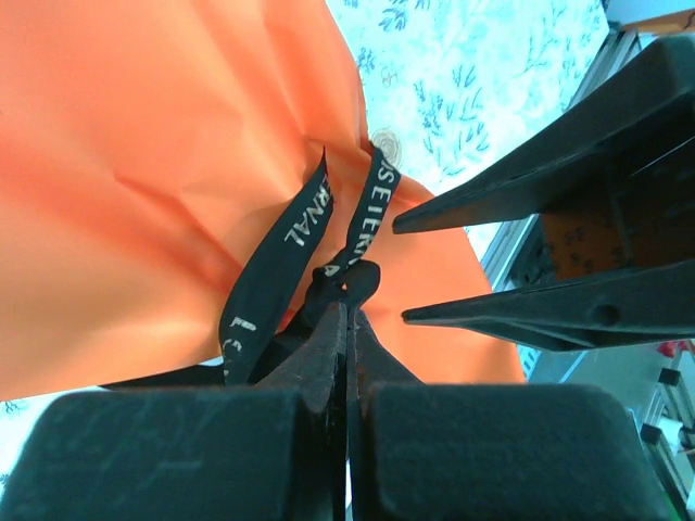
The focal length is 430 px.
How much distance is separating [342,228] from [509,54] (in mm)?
298

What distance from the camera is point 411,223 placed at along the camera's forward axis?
0.190 m

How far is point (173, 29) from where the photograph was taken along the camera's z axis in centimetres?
15.7

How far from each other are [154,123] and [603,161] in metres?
0.171

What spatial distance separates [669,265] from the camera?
0.417 ft

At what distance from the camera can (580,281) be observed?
0.479 ft

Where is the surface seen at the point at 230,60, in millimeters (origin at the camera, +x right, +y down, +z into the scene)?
(-46, -82, 173)

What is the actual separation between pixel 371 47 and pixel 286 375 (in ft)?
0.904

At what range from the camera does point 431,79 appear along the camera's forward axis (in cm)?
33.6

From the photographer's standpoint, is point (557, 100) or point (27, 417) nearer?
point (27, 417)

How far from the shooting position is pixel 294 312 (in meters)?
0.193

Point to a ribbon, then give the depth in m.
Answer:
(285,244), 0.190 m

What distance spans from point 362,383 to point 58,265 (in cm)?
12.6

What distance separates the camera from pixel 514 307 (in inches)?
6.22

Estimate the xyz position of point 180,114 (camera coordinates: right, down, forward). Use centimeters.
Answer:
(-6.4, -5.8, 16.8)

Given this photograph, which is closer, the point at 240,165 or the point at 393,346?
the point at 240,165

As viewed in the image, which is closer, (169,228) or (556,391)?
(556,391)

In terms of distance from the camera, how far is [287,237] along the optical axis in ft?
0.626
